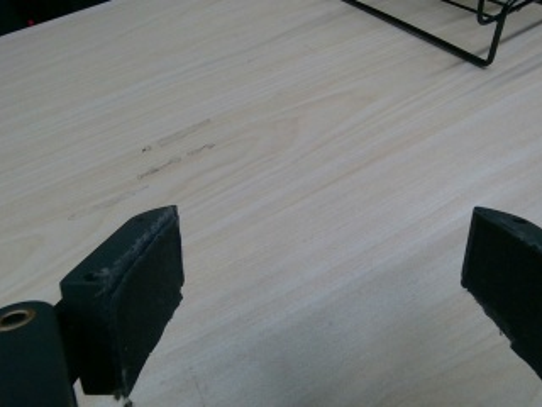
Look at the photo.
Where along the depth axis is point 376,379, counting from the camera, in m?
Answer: Approx. 0.145 metres
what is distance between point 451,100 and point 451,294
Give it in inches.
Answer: Approx. 5.5 inches
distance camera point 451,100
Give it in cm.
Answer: Approx. 23.6 centimetres
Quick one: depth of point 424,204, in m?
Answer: Approx. 0.191 metres
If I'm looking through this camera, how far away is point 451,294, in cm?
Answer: Approx. 15.9 centimetres
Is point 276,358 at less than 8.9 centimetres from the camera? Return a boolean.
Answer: False
